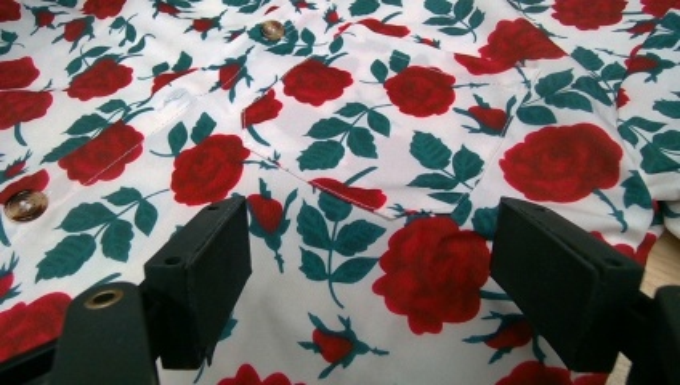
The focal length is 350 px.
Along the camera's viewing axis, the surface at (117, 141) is 18.6 cm out.
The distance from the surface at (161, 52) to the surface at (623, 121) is 26.1 cm.
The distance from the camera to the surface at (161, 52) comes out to 21.9 cm.
